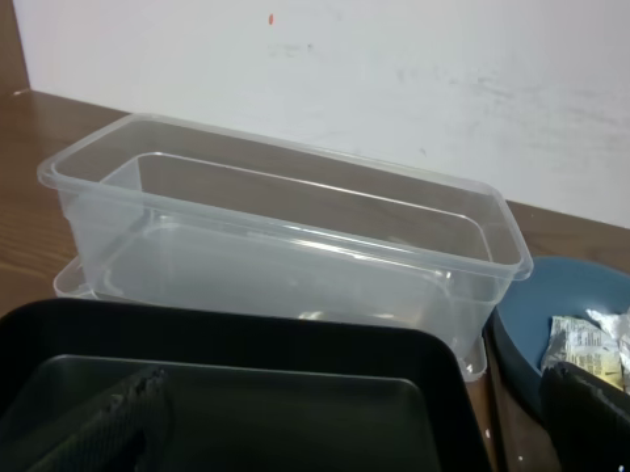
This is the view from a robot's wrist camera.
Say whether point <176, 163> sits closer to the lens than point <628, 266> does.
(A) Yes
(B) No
A
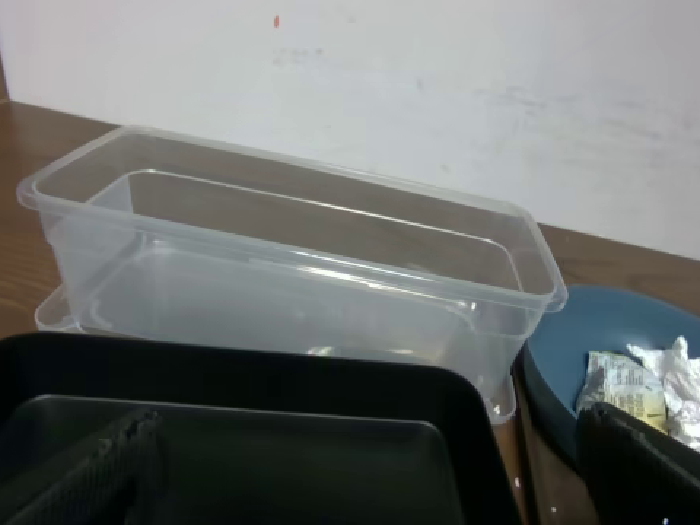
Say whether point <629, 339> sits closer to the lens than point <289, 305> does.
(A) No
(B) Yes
A
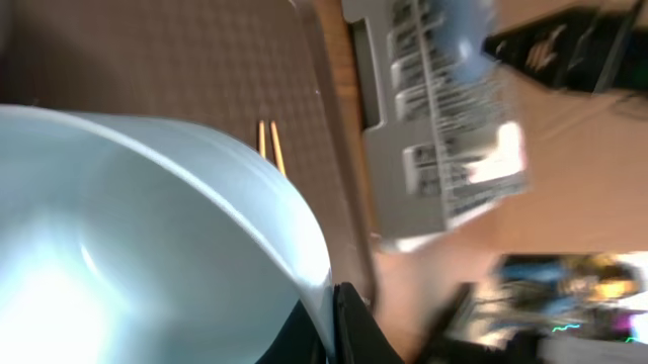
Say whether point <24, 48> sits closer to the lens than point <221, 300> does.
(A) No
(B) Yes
A
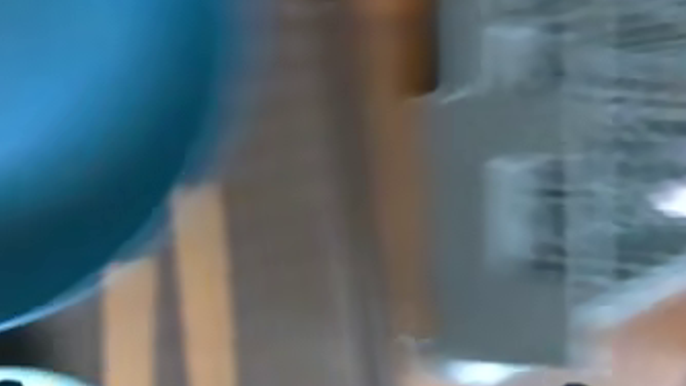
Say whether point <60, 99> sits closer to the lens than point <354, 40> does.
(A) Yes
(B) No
A
